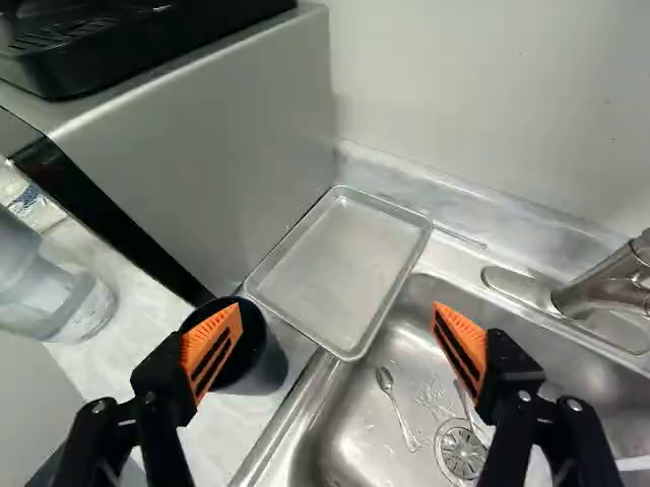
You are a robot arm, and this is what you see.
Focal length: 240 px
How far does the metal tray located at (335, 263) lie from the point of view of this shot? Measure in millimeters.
Close to 461 millimeters.
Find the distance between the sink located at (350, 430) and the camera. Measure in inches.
Depth: 19.1 inches.
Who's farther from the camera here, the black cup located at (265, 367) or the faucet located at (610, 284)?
The faucet is more distant.
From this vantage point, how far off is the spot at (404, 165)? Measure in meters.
Its depth is about 0.474 meters.
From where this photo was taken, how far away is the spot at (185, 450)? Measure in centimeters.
Somewhere near 32.1 centimeters.
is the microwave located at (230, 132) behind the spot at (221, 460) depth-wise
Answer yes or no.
No.
